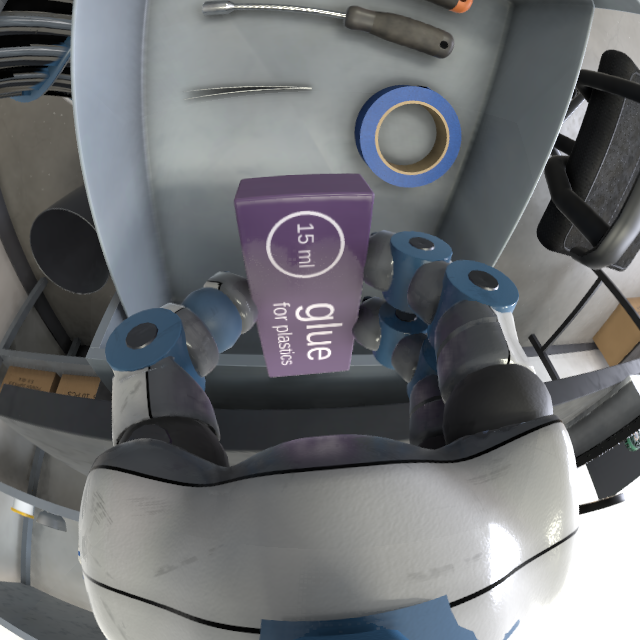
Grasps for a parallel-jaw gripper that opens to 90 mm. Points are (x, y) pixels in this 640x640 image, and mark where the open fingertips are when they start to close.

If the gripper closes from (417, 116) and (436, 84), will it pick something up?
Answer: Yes

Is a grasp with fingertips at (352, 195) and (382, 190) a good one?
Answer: No

